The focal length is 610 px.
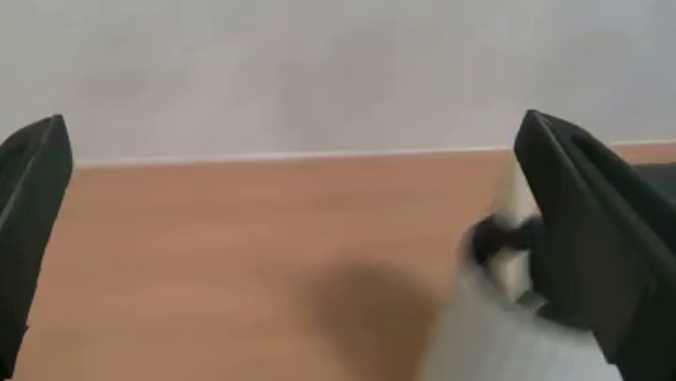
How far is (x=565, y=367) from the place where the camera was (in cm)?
43.2

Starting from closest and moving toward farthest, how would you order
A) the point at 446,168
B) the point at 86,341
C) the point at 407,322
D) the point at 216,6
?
the point at 86,341 < the point at 407,322 < the point at 216,6 < the point at 446,168

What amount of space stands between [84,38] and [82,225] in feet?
0.850

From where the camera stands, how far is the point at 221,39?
0.835 meters

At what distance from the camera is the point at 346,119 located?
0.975 meters

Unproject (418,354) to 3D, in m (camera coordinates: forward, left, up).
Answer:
(0.643, -0.080, -0.166)

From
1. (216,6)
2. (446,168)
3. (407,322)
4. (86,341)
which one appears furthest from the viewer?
(446,168)

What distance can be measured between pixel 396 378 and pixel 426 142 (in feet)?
1.678

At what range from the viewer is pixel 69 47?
78.0 cm

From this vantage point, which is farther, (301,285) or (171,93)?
(171,93)

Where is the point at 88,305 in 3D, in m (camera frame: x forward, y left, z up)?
(0.617, 0.264, -0.123)

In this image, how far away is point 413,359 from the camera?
2.081 feet

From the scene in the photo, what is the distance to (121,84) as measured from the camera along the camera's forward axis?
832 mm

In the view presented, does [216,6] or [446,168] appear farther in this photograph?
[446,168]

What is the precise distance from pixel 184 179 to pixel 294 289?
258 mm

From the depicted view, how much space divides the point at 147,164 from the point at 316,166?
10.02 inches

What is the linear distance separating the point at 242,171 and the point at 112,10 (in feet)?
0.952

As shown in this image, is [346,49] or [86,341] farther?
[346,49]

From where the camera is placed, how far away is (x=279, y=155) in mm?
952

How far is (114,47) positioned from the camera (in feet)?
2.616

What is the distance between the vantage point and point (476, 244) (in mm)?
467

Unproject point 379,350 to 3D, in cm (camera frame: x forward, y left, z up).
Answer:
(64.0, -4.0, -16.3)

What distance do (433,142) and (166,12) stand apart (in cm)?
49.2
